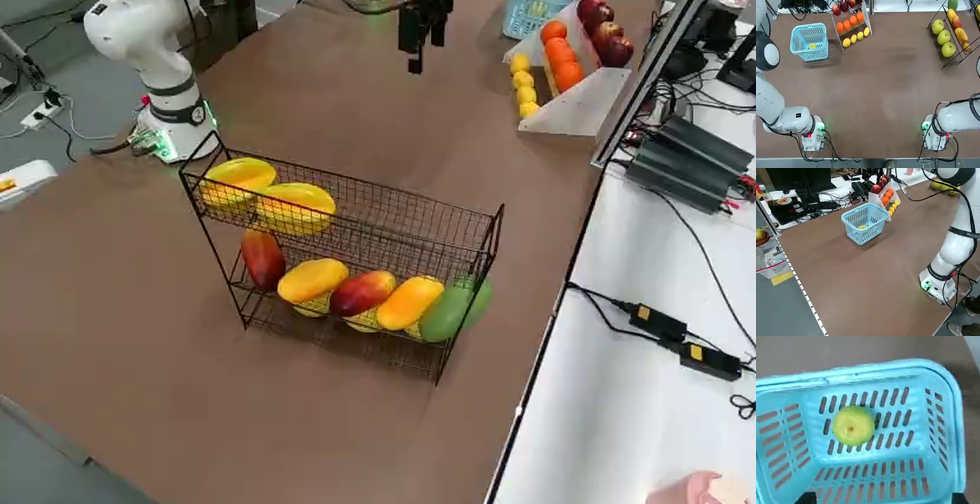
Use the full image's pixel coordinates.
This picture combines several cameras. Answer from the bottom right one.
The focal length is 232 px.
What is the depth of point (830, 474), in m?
0.476
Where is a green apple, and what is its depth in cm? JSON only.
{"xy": [852, 425], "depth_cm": 43.4}
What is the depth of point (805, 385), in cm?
30.6
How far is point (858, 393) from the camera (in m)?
0.486
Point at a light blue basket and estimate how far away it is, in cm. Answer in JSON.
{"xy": [849, 374], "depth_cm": 30.0}
